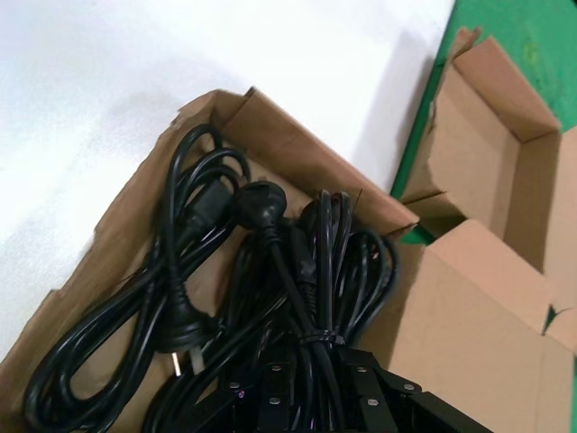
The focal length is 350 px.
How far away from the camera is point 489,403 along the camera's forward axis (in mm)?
302

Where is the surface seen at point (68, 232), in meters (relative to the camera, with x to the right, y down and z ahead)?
(-0.140, 0.009, 0.221)

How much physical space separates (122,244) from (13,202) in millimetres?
72

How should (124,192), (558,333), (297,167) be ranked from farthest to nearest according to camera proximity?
(558,333) > (297,167) > (124,192)

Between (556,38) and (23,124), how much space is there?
85.4 centimetres

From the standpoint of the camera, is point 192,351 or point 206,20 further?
point 206,20

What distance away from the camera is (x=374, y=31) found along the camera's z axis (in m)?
0.407

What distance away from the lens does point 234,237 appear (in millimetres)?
267

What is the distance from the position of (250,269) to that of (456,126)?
0.339 metres

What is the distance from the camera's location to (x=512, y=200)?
0.472 metres

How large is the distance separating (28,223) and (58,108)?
79 millimetres

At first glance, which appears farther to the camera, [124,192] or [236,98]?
[236,98]

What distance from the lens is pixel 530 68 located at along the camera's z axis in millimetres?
584

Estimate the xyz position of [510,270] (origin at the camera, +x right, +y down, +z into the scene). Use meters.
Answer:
(0.209, 0.049, 0.332)

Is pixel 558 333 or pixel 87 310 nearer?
pixel 87 310

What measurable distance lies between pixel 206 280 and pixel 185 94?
0.481ft

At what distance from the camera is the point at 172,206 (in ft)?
0.712

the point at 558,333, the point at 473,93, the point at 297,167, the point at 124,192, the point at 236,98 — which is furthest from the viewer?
the point at 473,93

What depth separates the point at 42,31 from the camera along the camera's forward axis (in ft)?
0.779

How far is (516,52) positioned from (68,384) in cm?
71.4

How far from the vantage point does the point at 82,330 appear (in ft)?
0.605

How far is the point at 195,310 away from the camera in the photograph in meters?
0.215

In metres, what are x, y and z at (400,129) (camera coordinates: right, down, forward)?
(0.123, -0.100, 0.395)
